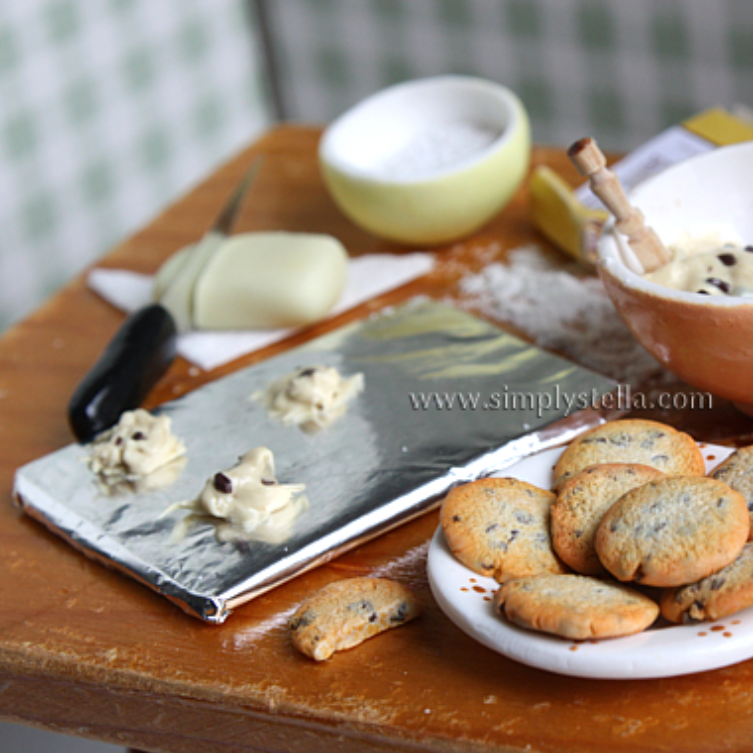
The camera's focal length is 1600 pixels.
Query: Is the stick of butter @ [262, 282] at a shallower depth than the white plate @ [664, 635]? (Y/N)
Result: N
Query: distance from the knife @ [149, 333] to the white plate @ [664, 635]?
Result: 51 mm
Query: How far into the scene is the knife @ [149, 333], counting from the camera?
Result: 117 mm
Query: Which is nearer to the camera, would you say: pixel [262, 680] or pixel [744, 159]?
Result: pixel [262, 680]
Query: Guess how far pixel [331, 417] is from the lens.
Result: 109 mm
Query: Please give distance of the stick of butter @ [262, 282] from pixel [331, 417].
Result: 18 mm
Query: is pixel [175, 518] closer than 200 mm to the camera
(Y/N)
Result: Y
